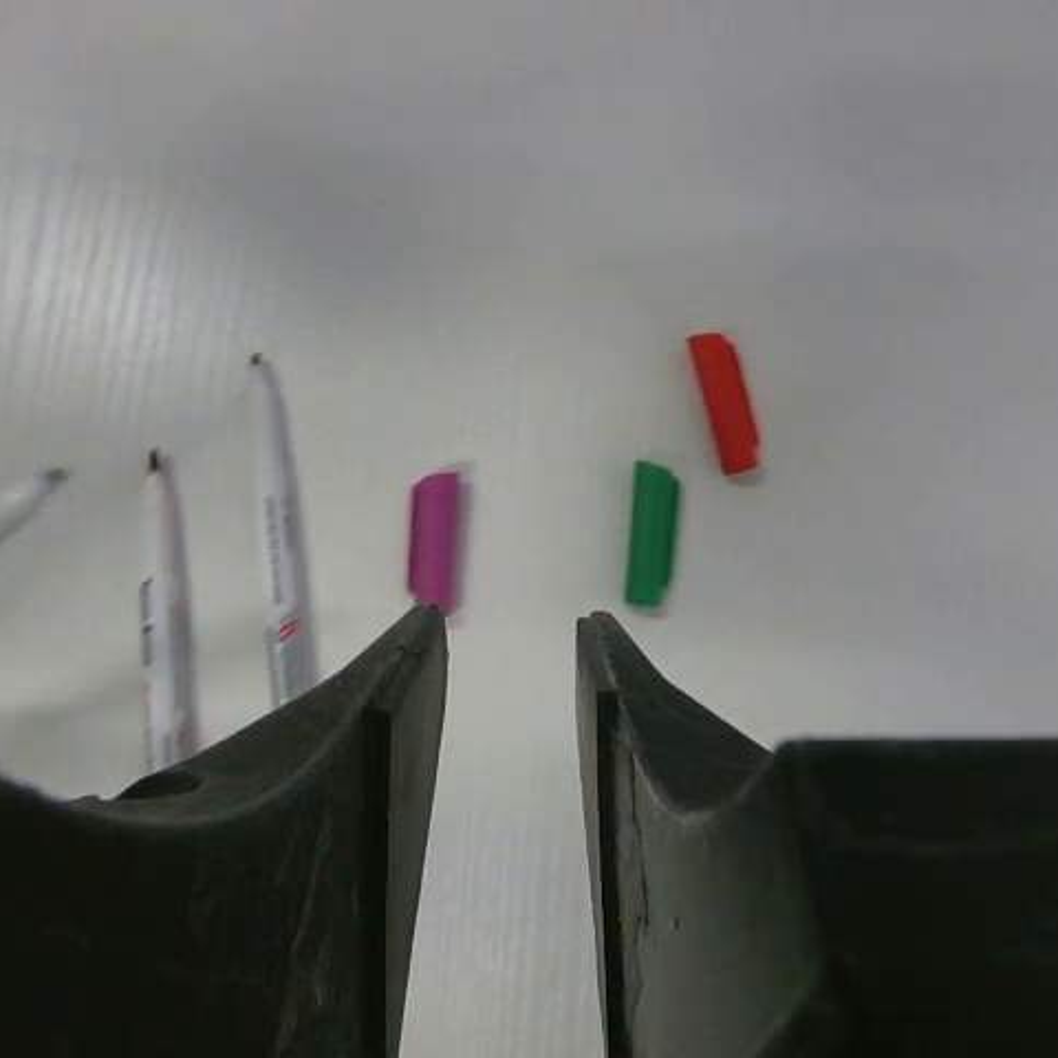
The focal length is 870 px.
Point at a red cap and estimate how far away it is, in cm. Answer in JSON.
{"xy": [715, 358], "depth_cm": 25.2}
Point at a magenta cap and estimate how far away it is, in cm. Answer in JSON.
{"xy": [435, 501], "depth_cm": 24.8}
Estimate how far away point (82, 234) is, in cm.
26.0
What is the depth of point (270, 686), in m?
0.25
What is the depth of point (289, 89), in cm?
26.4
